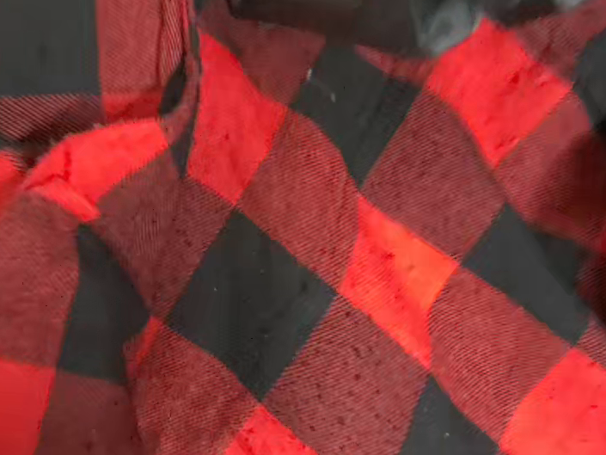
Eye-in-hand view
[request] Camera-to-spot at pixel x=354, y=6 range? I need it in cm.
[reply] 14.6cm
[request] Camera-to-spot at pixel x=578, y=321 range? I need it in cm.
[reply] 20.8cm
[request] Camera-to-spot at pixel x=266, y=54 range? I need it in cm.
[reply] 18.9cm
[request] Camera-to-spot at pixel x=452, y=224 range? I need it in cm.
[reply] 20.3cm
[request] Camera-to-spot at pixel x=323, y=32 range? I need it in cm.
[reply] 16.0cm
[request] Camera-to-spot at pixel x=228, y=21 range? I need it in cm.
[reply] 18.4cm
[request] Where along the depth axis is the spot at pixel x=61, y=176, counting from the camera? I need it in cm.
[reply] 13.8cm
